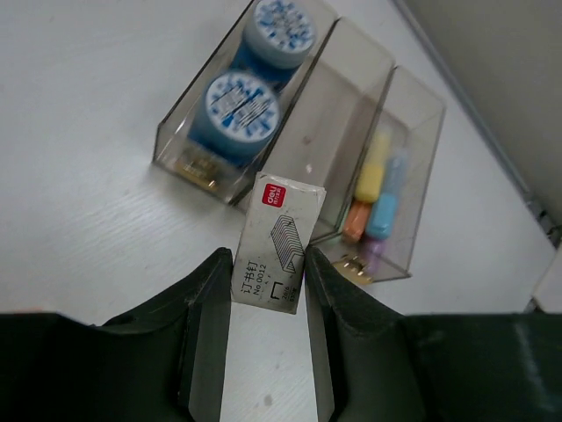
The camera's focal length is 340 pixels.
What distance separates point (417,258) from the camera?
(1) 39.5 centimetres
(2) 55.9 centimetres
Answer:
(1) 39.5 centimetres
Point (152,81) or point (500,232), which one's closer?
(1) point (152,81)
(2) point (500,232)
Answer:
(1) point (152,81)
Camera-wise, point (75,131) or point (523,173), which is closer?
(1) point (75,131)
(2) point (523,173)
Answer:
(1) point (75,131)
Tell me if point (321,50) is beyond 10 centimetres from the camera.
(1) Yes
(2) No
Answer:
(1) Yes
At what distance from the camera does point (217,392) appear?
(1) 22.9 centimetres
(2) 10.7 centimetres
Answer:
(2) 10.7 centimetres
